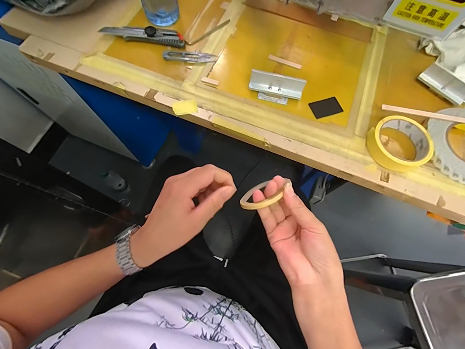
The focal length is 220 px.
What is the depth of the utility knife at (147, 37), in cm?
44.1
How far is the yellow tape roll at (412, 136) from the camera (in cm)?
36.5
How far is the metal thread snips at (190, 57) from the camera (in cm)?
43.2
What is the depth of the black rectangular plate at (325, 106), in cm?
39.5
